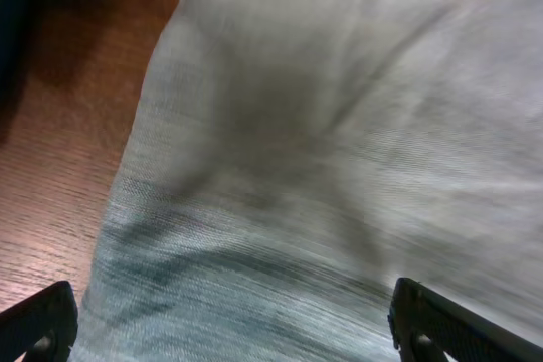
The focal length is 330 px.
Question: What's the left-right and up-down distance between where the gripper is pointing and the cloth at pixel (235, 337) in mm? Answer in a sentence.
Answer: I'd say 1 millimetre to the right and 17 millimetres down.

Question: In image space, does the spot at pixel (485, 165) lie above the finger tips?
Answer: Yes.

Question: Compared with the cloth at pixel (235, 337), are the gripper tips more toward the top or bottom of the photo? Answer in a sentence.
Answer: The gripper tips are closer to the top edge than the cloth at pixel (235, 337).

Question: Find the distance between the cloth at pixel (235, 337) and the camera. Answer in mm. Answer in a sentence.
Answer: The depth is 103 millimetres.

